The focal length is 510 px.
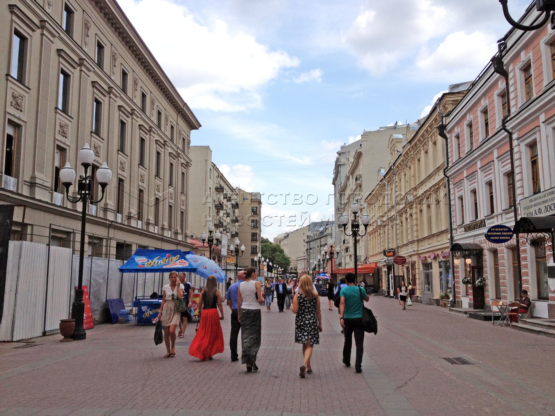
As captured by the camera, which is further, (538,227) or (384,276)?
(384,276)

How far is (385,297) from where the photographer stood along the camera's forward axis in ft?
153

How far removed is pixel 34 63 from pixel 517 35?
18.8 meters

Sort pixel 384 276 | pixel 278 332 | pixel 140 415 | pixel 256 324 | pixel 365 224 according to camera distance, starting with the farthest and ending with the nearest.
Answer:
1. pixel 384 276
2. pixel 365 224
3. pixel 278 332
4. pixel 256 324
5. pixel 140 415

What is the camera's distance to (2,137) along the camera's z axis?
17.8 metres

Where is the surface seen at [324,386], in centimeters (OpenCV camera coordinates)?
(71, 269, 768)

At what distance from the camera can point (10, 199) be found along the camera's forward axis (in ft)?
57.9

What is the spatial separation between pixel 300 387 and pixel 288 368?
1680 mm

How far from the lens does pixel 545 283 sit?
18.3 m

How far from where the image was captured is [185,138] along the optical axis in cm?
4428

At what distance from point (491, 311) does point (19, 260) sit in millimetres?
18765

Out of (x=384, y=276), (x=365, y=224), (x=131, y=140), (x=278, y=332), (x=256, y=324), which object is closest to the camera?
(x=256, y=324)

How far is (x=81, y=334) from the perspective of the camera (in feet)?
44.8

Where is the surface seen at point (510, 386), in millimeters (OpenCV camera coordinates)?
(3563, 2740, 7773)

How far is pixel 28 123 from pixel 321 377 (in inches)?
637

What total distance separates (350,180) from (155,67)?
49.6m

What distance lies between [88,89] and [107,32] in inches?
171

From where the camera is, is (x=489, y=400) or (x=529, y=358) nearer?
(x=489, y=400)

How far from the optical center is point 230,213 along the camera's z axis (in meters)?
79.4

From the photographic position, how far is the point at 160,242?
3612cm

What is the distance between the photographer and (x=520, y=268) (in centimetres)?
1953

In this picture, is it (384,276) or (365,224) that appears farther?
(384,276)

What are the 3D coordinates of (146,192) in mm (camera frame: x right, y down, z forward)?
(-8672, -1002, 33688)
